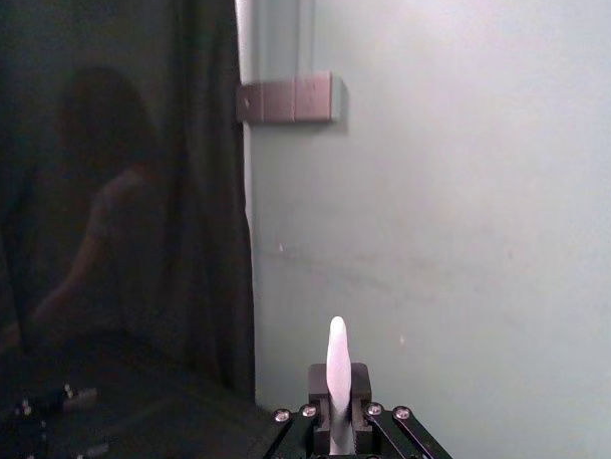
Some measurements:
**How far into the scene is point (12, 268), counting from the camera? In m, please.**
approximately 0.734 metres

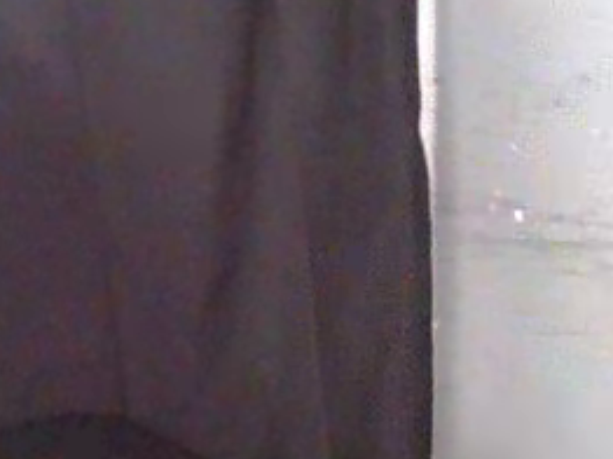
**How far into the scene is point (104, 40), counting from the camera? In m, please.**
approximately 0.801 metres

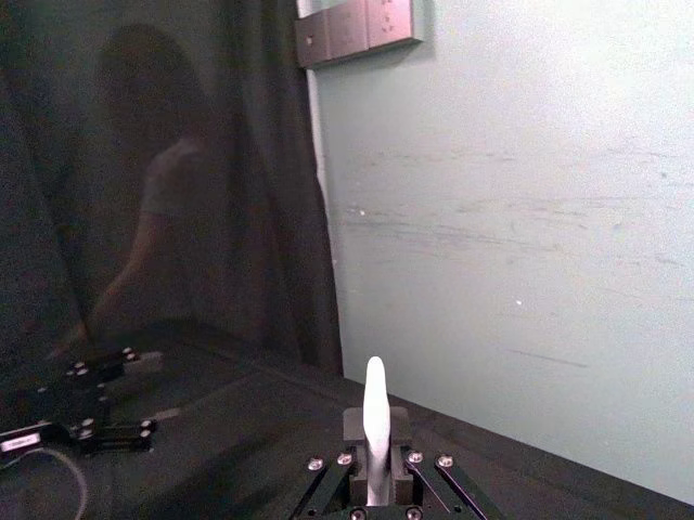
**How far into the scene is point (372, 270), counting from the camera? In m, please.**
approximately 0.884 metres

